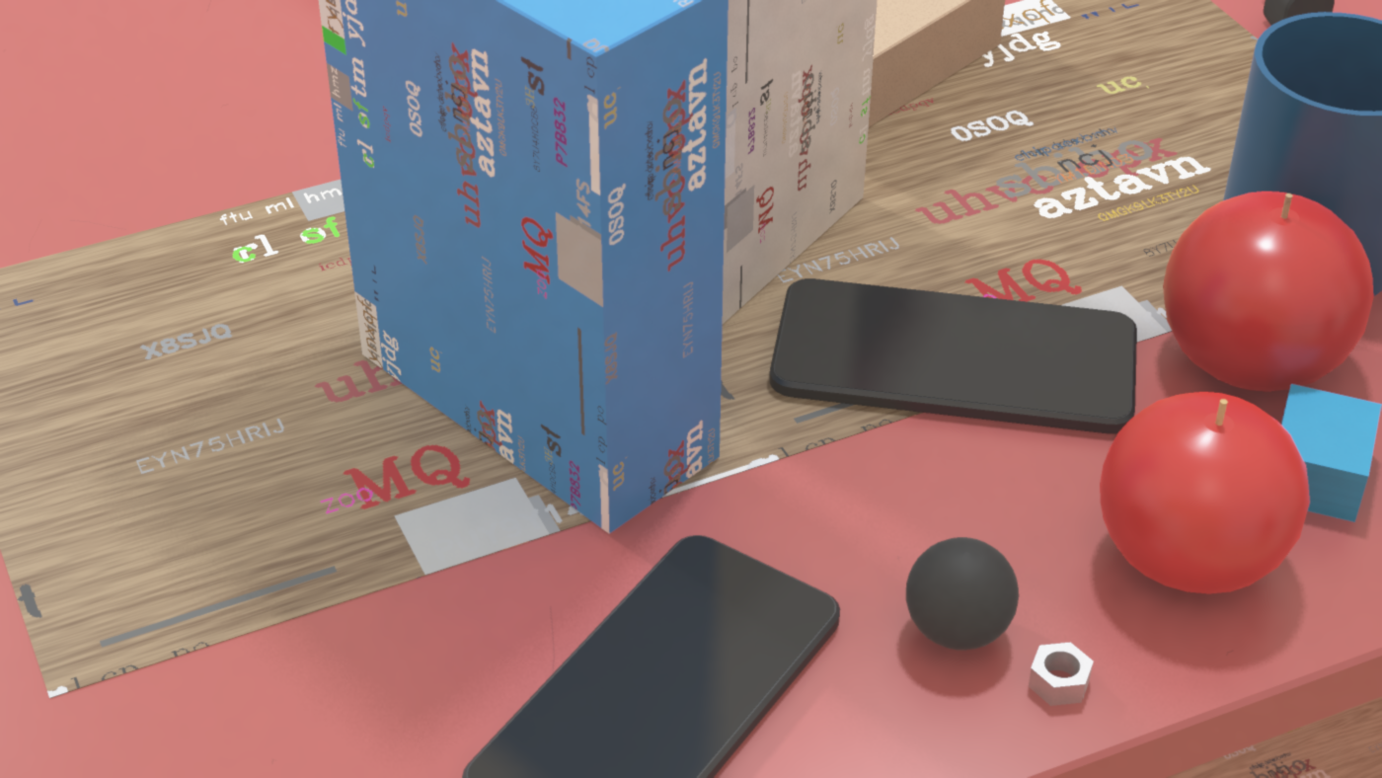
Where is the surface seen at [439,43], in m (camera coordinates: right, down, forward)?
(-0.085, -0.117, 0.744)

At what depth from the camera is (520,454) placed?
2.764 ft

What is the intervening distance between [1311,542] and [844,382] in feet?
0.622

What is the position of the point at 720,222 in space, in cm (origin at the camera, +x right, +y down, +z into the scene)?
(1.0, -5.9, 77.6)

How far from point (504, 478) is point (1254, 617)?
28.5 centimetres

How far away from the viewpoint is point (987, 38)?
1064mm

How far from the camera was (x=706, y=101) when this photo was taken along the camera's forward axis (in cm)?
73.6

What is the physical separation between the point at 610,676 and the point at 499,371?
5.15 inches

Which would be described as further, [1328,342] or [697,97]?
[1328,342]

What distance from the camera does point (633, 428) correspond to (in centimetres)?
80.0

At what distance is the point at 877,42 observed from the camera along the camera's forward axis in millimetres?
1006

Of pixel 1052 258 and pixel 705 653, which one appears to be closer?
pixel 705 653

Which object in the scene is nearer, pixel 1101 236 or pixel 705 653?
pixel 705 653

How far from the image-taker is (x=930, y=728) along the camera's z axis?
755mm

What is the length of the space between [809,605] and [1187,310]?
200 millimetres

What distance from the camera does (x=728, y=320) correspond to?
0.918 meters

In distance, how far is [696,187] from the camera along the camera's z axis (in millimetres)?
755
